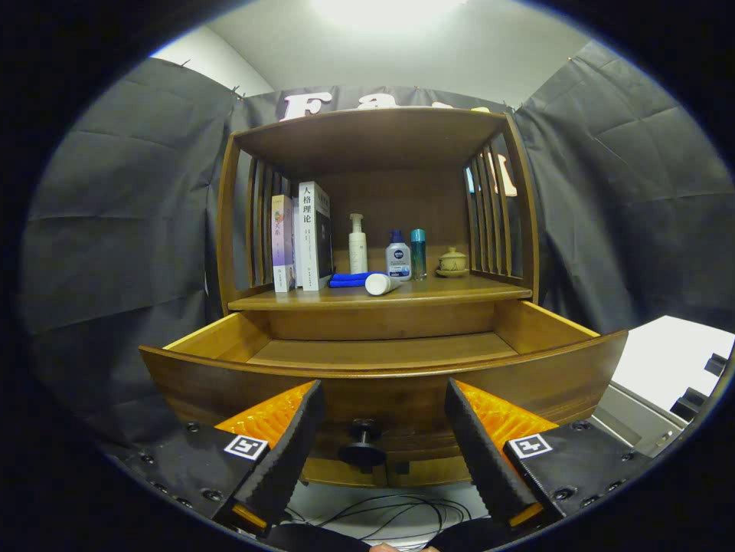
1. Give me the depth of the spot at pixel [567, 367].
About 13 centimetres
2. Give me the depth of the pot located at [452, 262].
About 59 centimetres
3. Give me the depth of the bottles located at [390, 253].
About 59 centimetres
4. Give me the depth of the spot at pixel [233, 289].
About 42 centimetres
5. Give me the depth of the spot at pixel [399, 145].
About 50 centimetres
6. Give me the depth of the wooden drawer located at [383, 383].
About 15 centimetres
